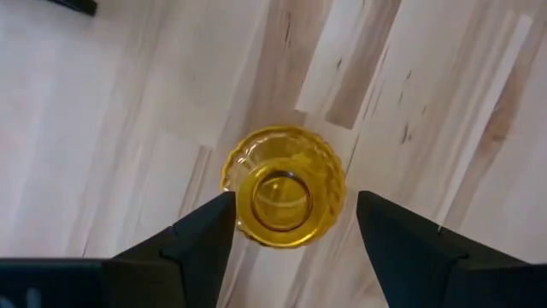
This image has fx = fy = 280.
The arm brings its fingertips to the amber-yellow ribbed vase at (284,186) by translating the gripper 0.6 centimeters to the left, 0.6 centimeters up and 0.6 centimeters forward.
